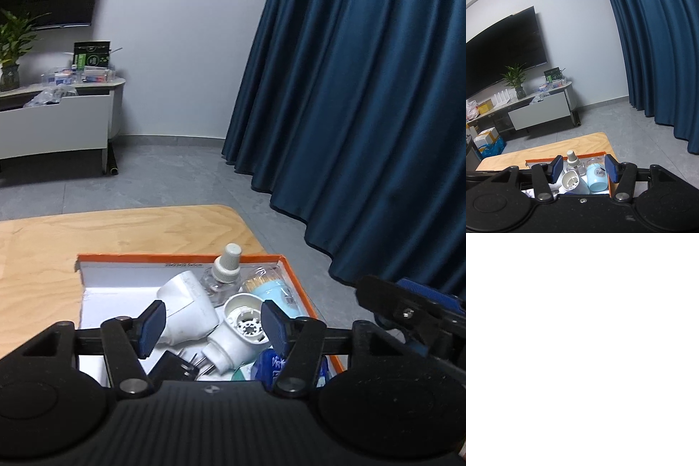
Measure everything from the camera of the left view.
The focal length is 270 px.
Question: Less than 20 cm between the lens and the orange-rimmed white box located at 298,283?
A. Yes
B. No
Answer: B.

